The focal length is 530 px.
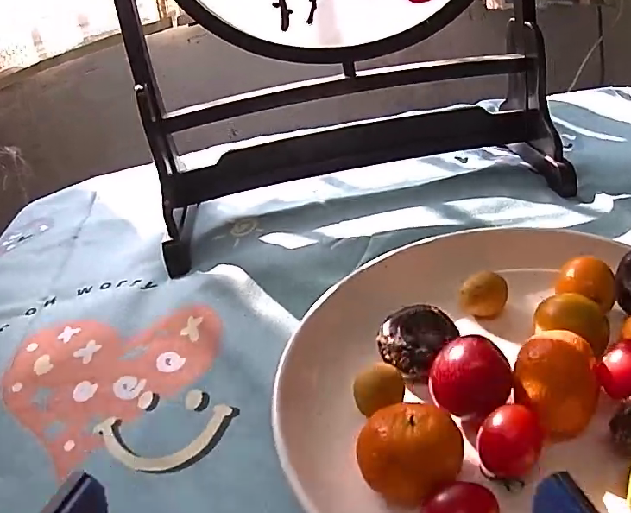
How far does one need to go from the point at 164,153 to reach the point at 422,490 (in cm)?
35.0

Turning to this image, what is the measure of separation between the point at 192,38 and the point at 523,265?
2.854 ft

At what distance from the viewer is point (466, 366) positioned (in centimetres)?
22.1

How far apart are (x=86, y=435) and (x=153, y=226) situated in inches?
10.35

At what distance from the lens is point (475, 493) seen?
180 mm

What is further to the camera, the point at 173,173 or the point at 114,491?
the point at 173,173

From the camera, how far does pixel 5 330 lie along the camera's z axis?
367mm

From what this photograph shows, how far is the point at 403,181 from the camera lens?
1.585 ft

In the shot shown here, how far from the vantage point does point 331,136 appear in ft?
1.53

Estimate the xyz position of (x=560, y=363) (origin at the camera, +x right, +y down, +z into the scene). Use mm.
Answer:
(105, 43, 206)

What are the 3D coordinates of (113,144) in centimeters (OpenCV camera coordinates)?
(-42.0, -24.3, 104.4)

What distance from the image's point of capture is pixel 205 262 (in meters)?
0.42

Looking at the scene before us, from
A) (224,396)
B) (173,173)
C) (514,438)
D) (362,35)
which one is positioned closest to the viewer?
(514,438)

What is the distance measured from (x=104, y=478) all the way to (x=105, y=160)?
0.94 meters

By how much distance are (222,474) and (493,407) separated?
0.438 ft

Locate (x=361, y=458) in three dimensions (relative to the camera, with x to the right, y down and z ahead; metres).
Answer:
(0.019, 0.081, 0.203)

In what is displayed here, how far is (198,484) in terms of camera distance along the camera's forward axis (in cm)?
23.7

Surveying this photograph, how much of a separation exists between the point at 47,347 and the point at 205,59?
2.638ft

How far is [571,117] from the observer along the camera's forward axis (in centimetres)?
57.8

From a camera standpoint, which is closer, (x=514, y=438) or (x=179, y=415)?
(x=514, y=438)

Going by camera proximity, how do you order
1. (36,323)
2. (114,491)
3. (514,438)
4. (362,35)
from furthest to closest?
(362,35) > (36,323) > (114,491) > (514,438)

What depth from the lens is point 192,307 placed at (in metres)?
0.36

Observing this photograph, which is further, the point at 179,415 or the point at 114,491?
the point at 179,415
